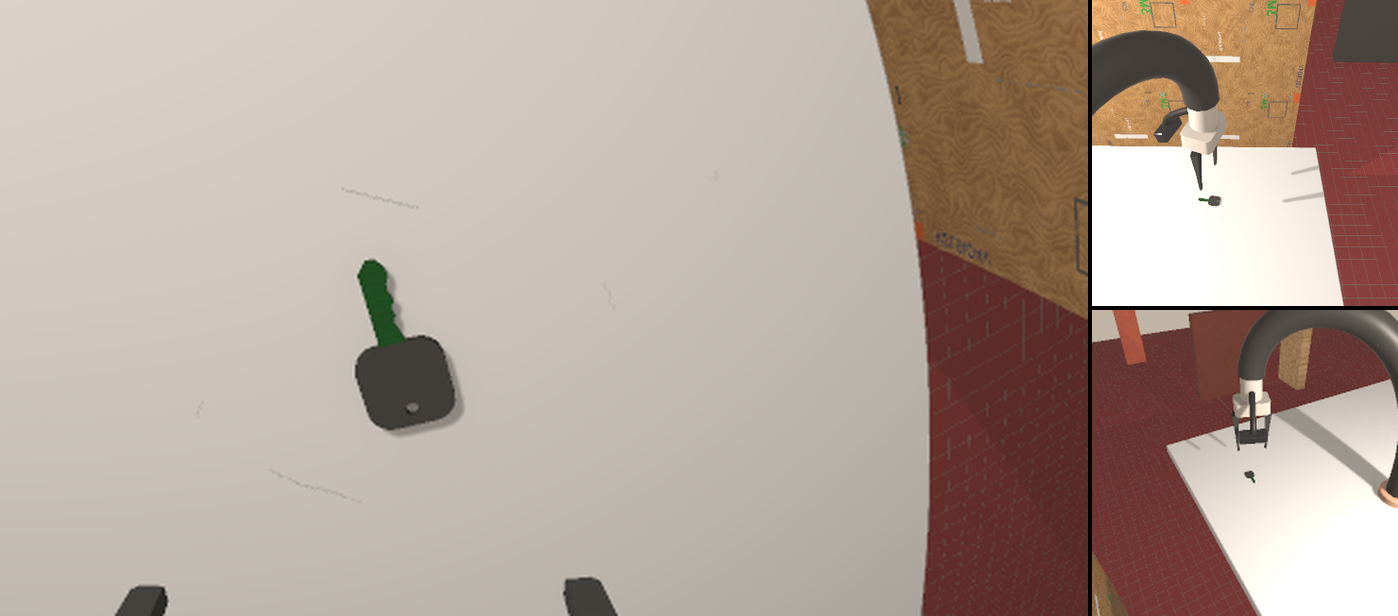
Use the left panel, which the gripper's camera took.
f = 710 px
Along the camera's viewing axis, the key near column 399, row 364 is 0.191 meters out.
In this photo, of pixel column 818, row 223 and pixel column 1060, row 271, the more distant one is pixel column 1060, row 271.
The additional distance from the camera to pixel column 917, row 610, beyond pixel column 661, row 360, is 0.066 meters.
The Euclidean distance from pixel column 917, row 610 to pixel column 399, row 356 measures 0.261 meters.
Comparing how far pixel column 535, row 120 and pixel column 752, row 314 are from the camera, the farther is pixel column 752, row 314.
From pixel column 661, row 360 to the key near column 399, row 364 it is 0.077 meters.
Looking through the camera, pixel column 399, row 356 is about 0.191 meters away.
